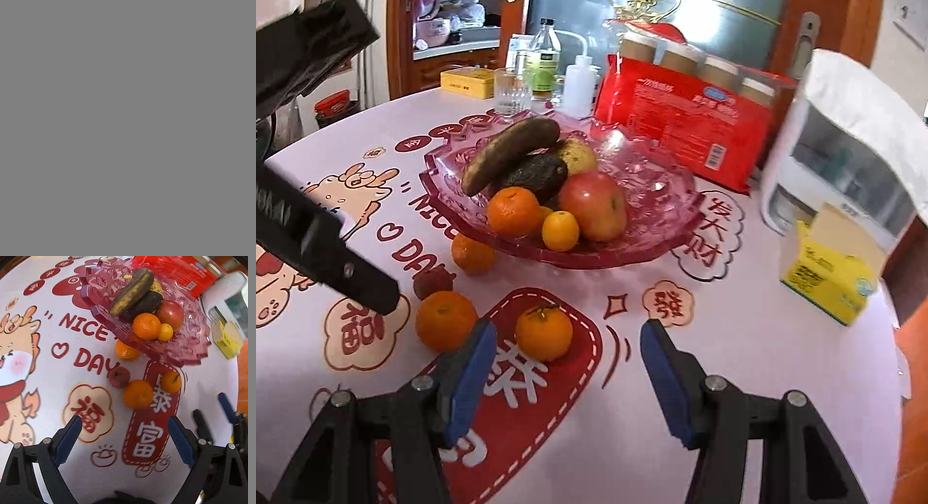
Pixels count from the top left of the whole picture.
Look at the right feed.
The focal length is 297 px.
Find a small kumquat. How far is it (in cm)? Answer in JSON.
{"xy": [560, 231], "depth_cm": 24.4}
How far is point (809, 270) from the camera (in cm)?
26.2
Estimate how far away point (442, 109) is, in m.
0.539
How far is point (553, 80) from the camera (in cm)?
59.3
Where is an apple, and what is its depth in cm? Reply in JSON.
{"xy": [598, 203], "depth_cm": 25.3}
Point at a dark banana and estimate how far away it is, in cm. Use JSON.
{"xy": [508, 150], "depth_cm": 25.1}
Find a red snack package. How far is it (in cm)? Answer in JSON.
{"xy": [683, 126], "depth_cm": 40.8}
